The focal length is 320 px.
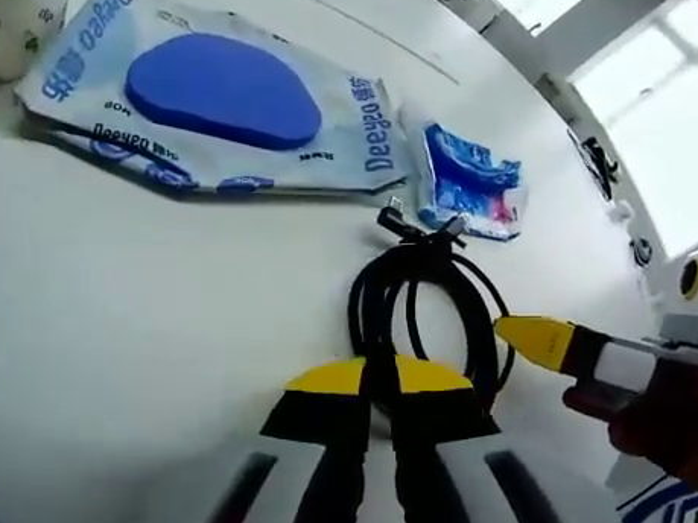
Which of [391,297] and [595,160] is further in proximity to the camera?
[595,160]

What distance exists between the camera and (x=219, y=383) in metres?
0.103

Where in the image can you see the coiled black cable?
[420, 304]

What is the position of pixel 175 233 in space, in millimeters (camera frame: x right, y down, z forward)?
(-68, -9, 113)

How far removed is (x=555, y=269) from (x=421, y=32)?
401mm

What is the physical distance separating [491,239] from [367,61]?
0.195 meters

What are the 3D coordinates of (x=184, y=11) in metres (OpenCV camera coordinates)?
(-0.109, -0.147, 0.134)

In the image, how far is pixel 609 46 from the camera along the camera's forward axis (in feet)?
4.954

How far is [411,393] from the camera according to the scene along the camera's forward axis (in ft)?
0.297

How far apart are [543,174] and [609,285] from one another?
10.49 inches

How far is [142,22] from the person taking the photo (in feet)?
0.372

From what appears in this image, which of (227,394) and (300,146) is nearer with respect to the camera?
(227,394)

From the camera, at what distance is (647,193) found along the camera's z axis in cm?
147.4

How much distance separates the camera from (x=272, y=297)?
128 millimetres

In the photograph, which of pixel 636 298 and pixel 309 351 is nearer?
pixel 309 351

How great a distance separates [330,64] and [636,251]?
60.95 inches

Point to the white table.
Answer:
(82,297)

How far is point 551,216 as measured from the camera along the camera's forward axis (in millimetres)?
372

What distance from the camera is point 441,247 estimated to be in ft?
0.567
